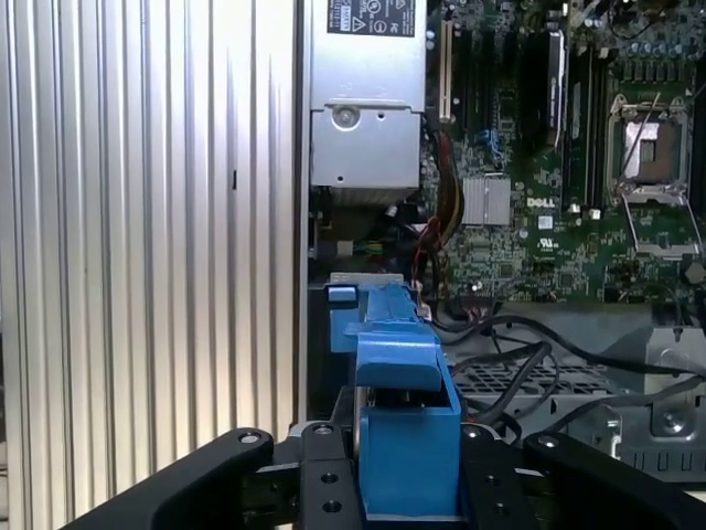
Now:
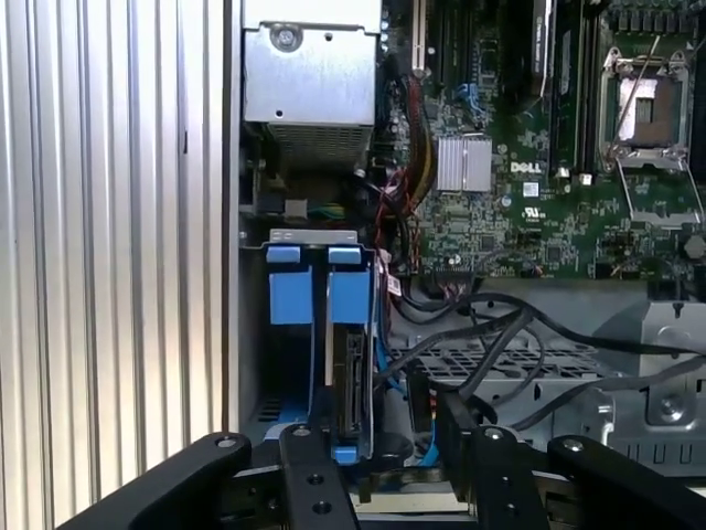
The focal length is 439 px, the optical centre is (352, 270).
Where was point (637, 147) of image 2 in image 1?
[641, 183]
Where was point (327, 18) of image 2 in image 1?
[379, 99]
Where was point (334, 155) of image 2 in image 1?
[376, 201]
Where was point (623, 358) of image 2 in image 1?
[630, 376]
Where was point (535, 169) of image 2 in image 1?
[549, 204]
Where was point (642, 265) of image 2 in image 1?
[647, 290]
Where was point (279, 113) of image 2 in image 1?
[340, 178]
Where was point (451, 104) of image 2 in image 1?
[474, 147]
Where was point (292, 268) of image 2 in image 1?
[348, 306]
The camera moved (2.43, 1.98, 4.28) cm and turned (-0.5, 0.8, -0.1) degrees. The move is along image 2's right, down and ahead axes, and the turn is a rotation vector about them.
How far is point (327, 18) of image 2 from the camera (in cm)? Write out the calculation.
In image 1: (379, 99)
Lens distortion: small
Corrected for the turn = (379, 99) rotated by (0.5, -0.8, 0.1) degrees = (373, 95)
Shift in y = 95 − 18 = 77 px
Pixels from centre = 95 − 270 = -175 px
Depth = (focal length × move down − pixels from centre × move ahead) ÷ shift = (439 × 1.98 − (-175) × 4.28) ÷ 77 = (869.22 − (-749)) ÷ 77 = 1618.22 ÷ 77 = 21.0 cm
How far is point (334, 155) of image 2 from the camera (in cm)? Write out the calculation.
In image 1: (376, 201)
Lens distortion: small
Corrected for the turn = (376, 201) rotated by (0.5, -0.8, 0.1) degrees = (370, 197)
Shift in y = 197 − 155 = 42 px
Pixels from centre = 197 − 270 = -73 px
Depth = (focal length × move down − pixels from centre × move ahead) ÷ shift = (439 × 1.98 − (-73) × 4.28) ÷ 42 = (869.22 − (-312.44)) ÷ 42 = 1181.66 ÷ 42 = 28.1 cm
